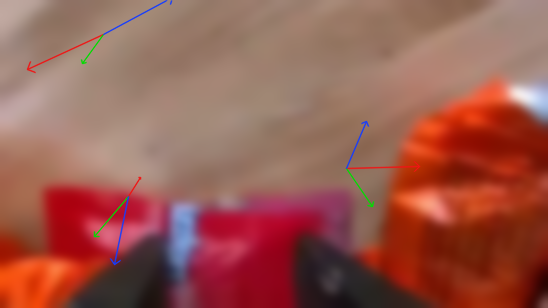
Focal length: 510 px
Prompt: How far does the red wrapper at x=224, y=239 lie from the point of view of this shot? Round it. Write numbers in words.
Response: Four inches.

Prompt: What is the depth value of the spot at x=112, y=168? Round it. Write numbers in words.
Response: Four inches.

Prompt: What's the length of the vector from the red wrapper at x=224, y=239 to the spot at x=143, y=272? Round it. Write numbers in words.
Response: One inch.

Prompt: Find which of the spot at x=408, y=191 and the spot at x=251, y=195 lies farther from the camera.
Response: The spot at x=251, y=195.

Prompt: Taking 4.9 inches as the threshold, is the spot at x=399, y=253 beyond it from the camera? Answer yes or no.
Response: No.

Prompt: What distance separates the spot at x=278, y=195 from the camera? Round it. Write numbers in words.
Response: Four inches.

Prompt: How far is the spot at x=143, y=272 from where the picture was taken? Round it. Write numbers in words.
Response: Three inches.

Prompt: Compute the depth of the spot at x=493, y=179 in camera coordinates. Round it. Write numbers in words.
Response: Three inches.

